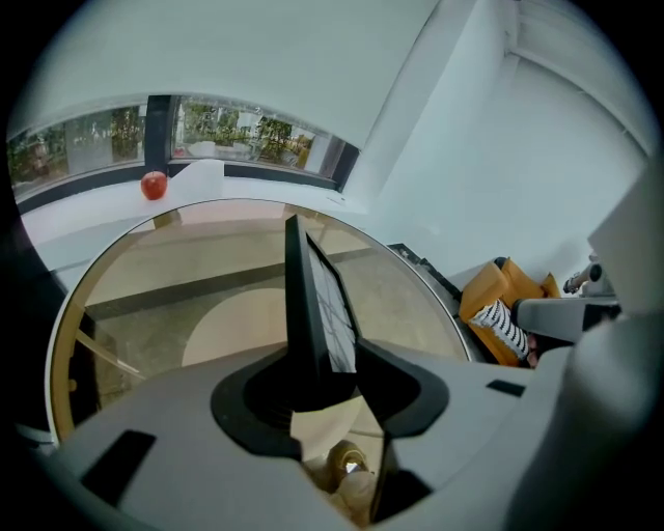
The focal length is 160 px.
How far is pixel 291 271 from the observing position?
10.8 centimetres

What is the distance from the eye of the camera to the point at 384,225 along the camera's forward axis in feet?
3.421

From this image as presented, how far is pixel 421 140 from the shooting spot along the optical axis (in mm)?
618

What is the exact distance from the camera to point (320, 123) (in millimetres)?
507

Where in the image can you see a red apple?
(154, 186)

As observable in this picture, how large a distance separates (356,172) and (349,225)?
0.593 meters

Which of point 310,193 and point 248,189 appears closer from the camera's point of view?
point 248,189

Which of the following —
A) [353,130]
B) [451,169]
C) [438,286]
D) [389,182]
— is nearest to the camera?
[353,130]

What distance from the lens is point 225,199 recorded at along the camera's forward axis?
0.871 ft

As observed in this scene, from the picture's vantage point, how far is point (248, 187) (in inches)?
20.22

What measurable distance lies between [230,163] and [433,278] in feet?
6.142

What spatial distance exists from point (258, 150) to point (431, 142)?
0.929 meters

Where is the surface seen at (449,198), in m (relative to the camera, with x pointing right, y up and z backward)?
(1.117, 0.637, -1.214)

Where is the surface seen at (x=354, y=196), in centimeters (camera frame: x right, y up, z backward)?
(13.1, 40.1, -85.8)

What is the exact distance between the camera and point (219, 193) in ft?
1.260

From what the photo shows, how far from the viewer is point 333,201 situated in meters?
0.739

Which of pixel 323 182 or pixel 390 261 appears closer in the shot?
pixel 390 261

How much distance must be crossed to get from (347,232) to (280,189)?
1.320ft
